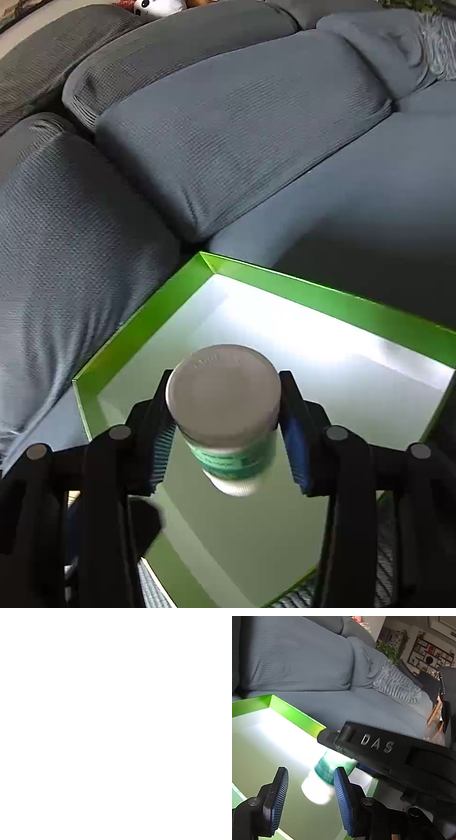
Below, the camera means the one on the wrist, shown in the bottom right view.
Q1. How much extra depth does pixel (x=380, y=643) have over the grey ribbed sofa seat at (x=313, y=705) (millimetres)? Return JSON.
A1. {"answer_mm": 1261}

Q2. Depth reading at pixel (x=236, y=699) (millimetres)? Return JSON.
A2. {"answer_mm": 386}

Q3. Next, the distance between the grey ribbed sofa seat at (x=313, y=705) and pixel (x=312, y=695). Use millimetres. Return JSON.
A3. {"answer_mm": 110}

